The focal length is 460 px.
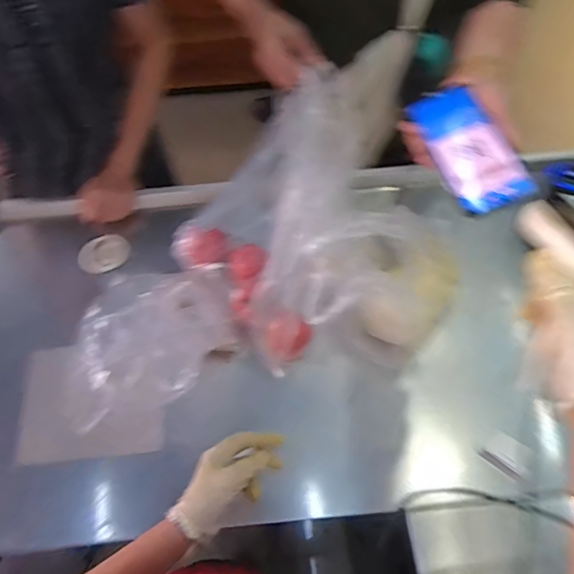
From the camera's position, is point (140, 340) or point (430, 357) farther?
point (430, 357)

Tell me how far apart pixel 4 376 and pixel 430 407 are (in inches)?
26.06

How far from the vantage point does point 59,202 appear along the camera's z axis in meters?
0.79

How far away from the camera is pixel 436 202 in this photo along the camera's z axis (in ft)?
2.70

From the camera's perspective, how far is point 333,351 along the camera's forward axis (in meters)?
0.71

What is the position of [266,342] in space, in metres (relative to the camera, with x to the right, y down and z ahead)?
(-0.029, 0.081, 0.668)

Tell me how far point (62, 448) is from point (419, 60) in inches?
30.20

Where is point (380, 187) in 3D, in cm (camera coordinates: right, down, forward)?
(16.6, -17.6, 81.6)

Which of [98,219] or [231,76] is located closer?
[98,219]

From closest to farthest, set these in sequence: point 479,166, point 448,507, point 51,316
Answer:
point 479,166 → point 448,507 → point 51,316

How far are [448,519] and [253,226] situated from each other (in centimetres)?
48.7

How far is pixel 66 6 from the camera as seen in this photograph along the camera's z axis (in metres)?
0.58

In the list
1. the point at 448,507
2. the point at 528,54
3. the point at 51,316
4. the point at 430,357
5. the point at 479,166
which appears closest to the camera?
the point at 479,166

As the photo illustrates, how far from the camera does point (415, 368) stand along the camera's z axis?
0.69 m

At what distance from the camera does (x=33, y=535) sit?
0.62 meters

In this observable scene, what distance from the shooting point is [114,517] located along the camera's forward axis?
0.64 metres

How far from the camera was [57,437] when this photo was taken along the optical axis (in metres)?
0.62

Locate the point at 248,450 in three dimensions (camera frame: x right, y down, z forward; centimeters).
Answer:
(-4.6, 19.4, 54.6)

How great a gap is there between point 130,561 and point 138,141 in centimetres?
64.5

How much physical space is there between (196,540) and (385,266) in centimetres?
37.9

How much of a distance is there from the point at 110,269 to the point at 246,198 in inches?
10.91

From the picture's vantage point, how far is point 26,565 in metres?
0.62

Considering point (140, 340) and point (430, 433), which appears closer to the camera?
point (140, 340)
